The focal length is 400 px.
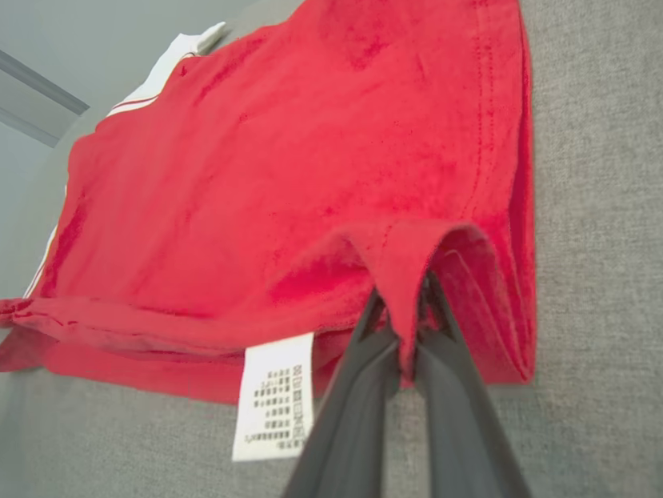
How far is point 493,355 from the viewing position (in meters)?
0.110

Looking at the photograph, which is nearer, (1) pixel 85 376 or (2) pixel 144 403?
(2) pixel 144 403

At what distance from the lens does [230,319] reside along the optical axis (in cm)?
18.5

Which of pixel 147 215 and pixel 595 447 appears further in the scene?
pixel 147 215

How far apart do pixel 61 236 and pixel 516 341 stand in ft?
1.182

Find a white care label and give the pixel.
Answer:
(273, 395)

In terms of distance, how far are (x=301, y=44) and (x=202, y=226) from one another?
120 millimetres

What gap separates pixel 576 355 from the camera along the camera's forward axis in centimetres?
10.3

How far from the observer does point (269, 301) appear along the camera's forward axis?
171 mm

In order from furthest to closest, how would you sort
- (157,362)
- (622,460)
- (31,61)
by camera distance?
1. (31,61)
2. (157,362)
3. (622,460)

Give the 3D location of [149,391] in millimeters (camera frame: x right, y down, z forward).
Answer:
(-94, 75, 223)

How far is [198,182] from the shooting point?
0.792 ft

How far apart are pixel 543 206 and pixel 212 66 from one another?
258mm

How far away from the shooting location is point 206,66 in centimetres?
29.9

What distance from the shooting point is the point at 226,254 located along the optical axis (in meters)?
0.203

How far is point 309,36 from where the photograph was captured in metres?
0.231

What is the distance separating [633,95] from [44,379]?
395 mm

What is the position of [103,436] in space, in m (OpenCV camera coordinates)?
(-0.127, 0.106, 0.242)
